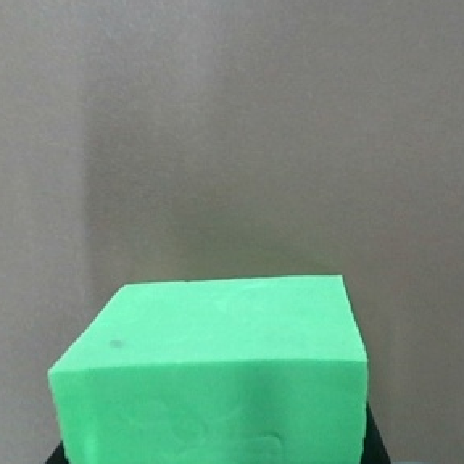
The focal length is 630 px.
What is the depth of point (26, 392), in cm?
18.3
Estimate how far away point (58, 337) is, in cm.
18.1
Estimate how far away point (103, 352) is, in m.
0.123
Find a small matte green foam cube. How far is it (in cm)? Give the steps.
Location: (208, 398)
Edges: (64, 438), (363, 428)
Apparent size = √((363 - 64)² + (438 - 428)²) = 299 px
Actual size ≈ 5.7 cm
Distance = focal length × actual size / apparent size = 630 × 5.7 / 299 = 12.0 cm
